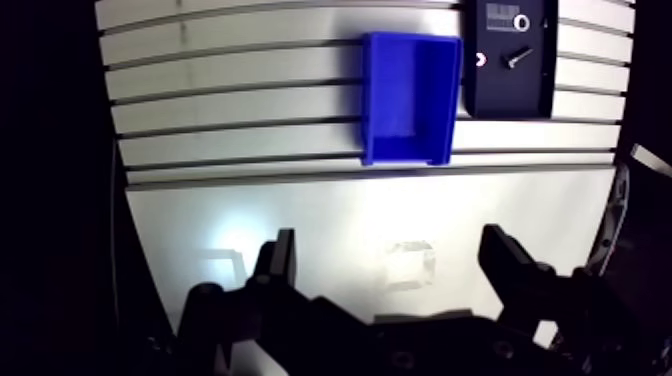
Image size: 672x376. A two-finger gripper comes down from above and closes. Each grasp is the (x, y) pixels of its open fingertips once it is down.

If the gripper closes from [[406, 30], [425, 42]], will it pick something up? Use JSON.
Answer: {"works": false, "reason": "too_narrow"}

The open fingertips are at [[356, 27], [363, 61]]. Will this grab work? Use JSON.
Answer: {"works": false, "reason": "finger_hits_object"}

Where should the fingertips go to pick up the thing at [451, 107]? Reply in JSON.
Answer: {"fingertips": [[421, 98], [466, 94]]}

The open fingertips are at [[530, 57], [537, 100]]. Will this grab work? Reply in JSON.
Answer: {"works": false, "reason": "misses"}

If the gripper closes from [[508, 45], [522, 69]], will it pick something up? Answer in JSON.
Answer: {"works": true}

